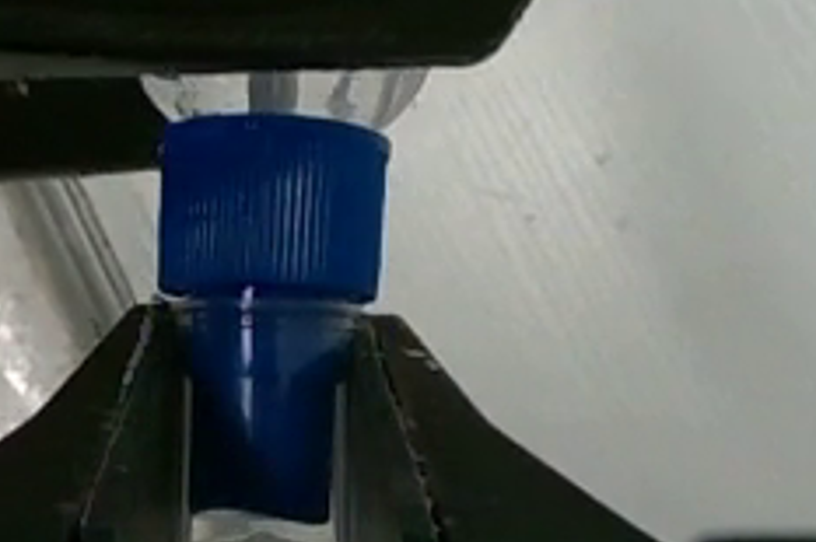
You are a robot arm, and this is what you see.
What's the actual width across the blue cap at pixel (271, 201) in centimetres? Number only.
2.1
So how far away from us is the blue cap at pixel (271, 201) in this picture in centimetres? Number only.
12.8
